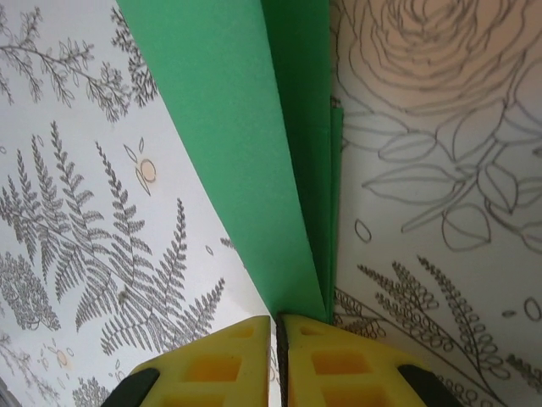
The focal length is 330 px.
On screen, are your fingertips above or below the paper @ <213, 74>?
The fingertips appear below the paper @ <213, 74> in the picture.
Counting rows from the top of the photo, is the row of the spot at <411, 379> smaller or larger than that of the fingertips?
The row number is larger for the spot at <411, 379>.
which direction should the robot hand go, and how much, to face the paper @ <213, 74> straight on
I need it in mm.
Move 15 mm to the left and 66 mm up.
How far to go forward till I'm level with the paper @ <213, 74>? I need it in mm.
About 12 mm along the axis.
